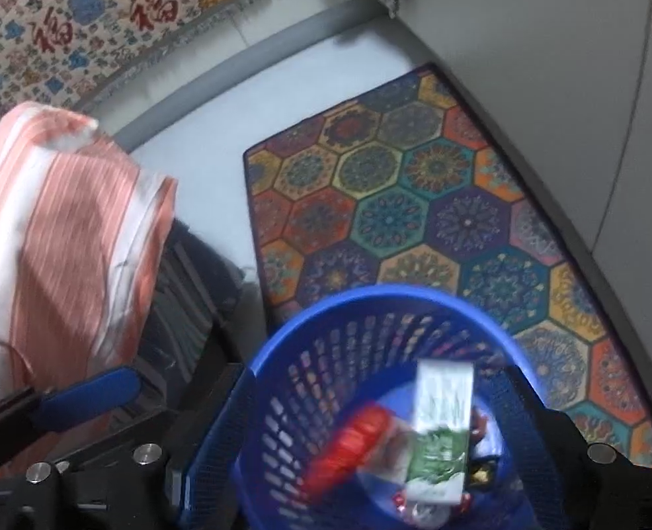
The estimated distance from the surface at (305,52) to the green-and-white carton at pixel (437,439) is 97.4 cm.
Along the optical axis, the surface at (631,384) is offset behind the surface at (74,338) by 13.8 cm.
From the camera's viewpoint, the closer of the surface at (305,52) and the green-and-white carton at pixel (437,439) is the green-and-white carton at pixel (437,439).
For the surface at (529,457) versus the surface at (240,300), the deeper object is the surface at (240,300).
From where the picture was taken, the surface at (77,350) is about 24.9 cm away.
